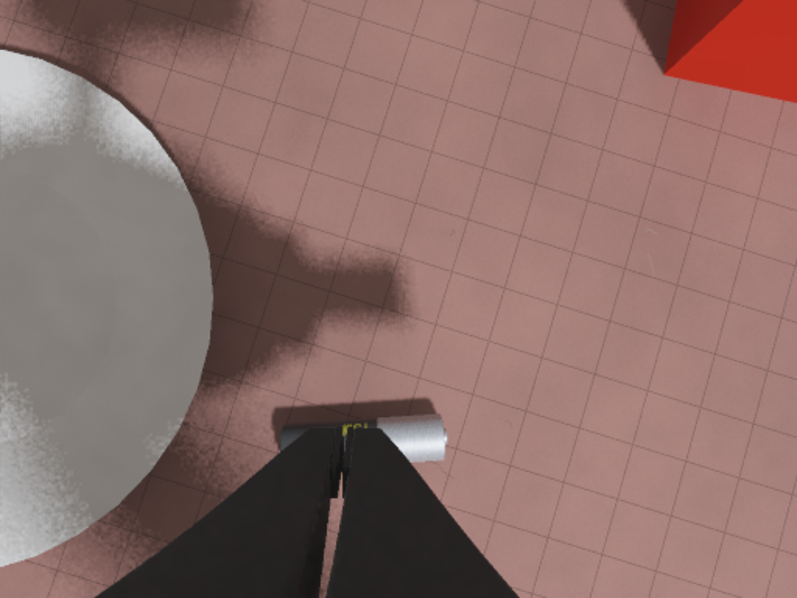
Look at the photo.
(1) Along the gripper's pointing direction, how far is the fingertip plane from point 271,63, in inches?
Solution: 4
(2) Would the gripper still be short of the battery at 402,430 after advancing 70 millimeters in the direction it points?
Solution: No.
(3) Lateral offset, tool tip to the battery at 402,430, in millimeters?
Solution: 13 right
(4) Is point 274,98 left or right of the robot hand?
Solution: left
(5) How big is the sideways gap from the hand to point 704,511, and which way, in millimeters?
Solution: 113 right
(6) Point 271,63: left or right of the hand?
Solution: left
